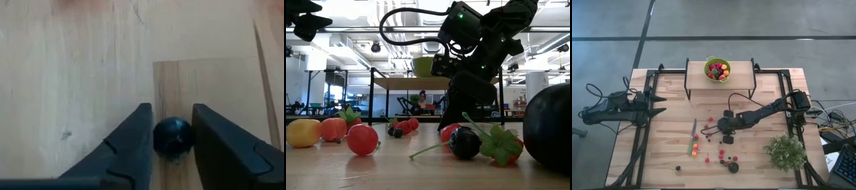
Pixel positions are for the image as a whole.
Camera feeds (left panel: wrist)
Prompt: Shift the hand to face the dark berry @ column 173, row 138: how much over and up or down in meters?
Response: You'd go 0.003 meters left and 0.001 meters down.

